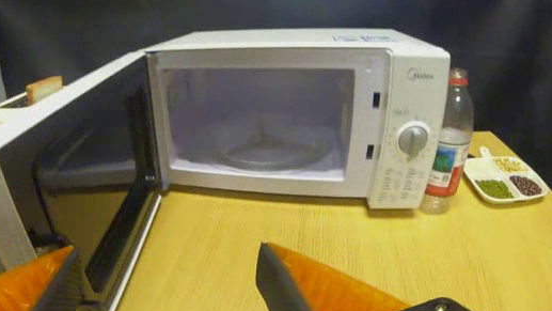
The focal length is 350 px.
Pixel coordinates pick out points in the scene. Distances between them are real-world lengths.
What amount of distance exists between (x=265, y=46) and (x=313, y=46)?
0.190ft

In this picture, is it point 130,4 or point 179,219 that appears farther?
point 130,4

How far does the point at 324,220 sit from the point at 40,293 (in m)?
0.401

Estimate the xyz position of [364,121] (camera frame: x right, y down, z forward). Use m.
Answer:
(0.112, -0.045, 0.427)

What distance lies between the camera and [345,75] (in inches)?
17.51

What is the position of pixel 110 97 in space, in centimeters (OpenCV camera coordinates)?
(-14.9, -5.9, 28.8)

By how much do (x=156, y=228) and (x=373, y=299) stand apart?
0.385 meters

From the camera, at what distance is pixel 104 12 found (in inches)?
28.71

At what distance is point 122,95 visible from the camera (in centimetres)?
32.3

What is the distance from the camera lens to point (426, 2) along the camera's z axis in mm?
625

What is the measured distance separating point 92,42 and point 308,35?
0.598m

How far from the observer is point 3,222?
139mm

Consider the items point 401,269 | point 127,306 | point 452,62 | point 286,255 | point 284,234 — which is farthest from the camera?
point 452,62

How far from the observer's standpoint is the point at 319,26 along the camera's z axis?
696 millimetres

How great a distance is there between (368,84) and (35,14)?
911 mm

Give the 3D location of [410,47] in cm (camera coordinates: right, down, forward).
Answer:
(17.1, -13.8, 38.5)

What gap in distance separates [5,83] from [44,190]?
3.321 ft

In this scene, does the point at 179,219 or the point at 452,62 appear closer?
the point at 179,219

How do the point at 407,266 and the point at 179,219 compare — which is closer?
the point at 407,266

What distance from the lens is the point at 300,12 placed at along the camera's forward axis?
0.691 m

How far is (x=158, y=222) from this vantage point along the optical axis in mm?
446

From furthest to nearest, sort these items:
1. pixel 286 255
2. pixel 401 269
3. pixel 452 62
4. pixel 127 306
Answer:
1. pixel 452 62
2. pixel 401 269
3. pixel 127 306
4. pixel 286 255

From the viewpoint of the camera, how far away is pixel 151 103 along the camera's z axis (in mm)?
441
